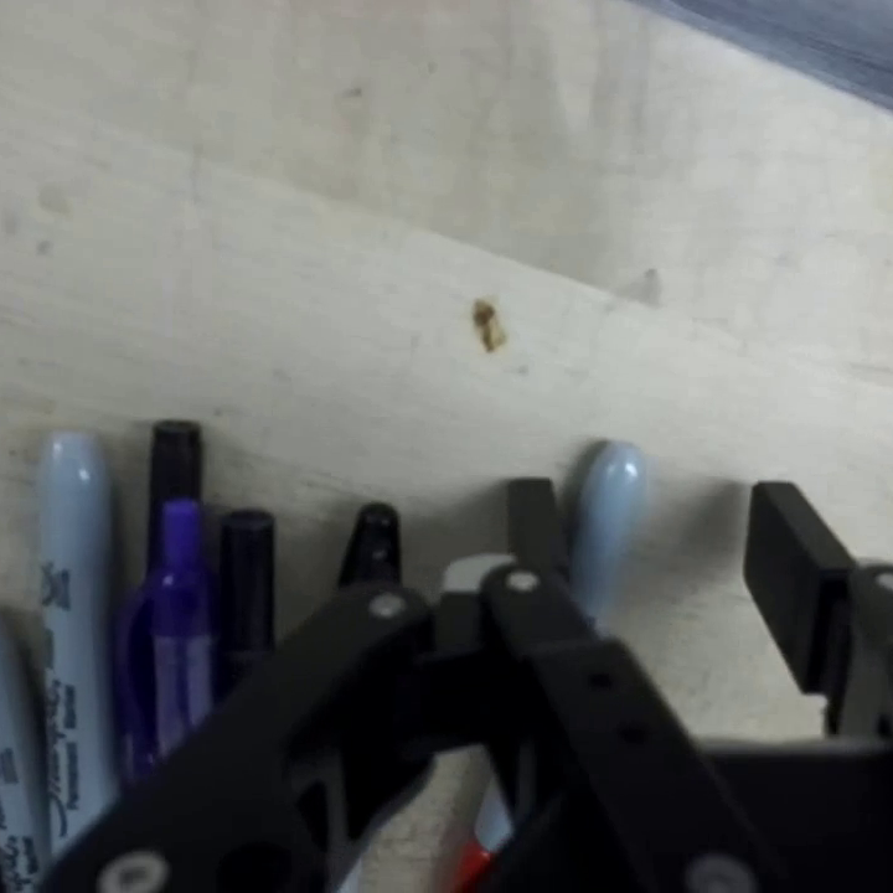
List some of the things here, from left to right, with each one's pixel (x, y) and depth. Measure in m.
gray marker: [75, 488]; 0.147 m
purple marker: [134, 681]; 0.150 m
black marker: [176, 445]; 0.149 m
purple marker: [179, 593]; 0.144 m
black marker: [244, 613]; 0.152 m
black marker: [372, 553]; 0.157 m
gray marker: [612, 497]; 0.168 m

